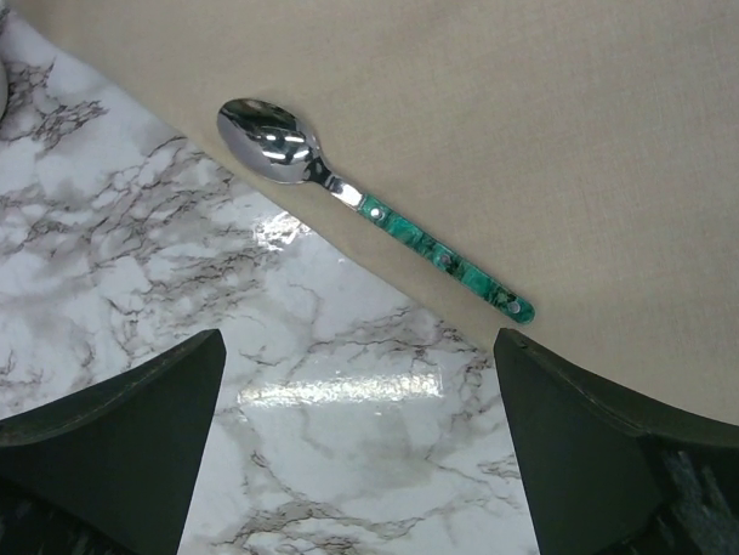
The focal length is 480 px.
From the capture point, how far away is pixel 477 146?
0.864 ft

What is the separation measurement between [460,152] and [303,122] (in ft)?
0.318

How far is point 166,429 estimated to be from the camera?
0.364 feet

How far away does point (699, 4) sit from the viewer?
227mm

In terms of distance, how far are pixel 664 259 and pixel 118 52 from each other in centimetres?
36.1

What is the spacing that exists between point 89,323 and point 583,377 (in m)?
0.358

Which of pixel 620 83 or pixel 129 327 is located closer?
pixel 620 83

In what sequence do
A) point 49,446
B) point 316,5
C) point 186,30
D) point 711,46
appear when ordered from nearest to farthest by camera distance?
point 49,446 → point 711,46 → point 316,5 → point 186,30

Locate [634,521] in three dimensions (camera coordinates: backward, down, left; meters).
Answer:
(-0.070, 0.037, -0.040)

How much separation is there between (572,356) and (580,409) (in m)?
0.189

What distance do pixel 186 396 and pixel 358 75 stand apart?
0.716 feet

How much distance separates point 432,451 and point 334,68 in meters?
0.237

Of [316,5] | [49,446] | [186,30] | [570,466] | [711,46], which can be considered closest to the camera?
[49,446]

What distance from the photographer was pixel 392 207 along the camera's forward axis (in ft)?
0.921

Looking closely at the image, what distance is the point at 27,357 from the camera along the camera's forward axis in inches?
14.73

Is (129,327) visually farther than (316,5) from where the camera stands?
Yes

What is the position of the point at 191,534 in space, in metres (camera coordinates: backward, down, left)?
(-0.347, 0.188, 0.130)

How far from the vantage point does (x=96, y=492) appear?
84 mm

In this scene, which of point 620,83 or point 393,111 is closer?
point 620,83

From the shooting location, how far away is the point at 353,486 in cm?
30.6

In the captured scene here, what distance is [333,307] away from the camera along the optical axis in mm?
298

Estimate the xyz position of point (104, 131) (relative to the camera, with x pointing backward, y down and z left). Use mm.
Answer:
(-333, -102, 185)

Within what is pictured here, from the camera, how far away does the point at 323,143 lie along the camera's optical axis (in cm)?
28.8
